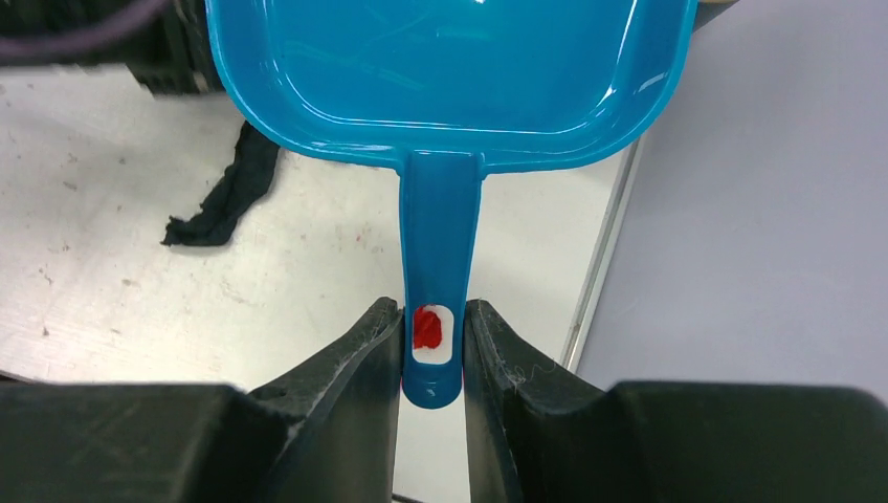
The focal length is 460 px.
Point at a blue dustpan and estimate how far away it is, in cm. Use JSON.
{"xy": [451, 91], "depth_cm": 12.4}
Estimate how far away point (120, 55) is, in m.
0.284
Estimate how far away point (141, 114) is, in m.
0.413
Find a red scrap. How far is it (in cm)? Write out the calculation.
Pixel: (426, 322)
Edges: (427, 309), (427, 347)
Size in pixels = 347 − 309 = 38 px
Actual size ≈ 1.1 cm
Depth = focal length × actual size ÷ size in pixels = 460 × 1.1 ÷ 38 = 13.3 cm
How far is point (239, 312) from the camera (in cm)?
41.9
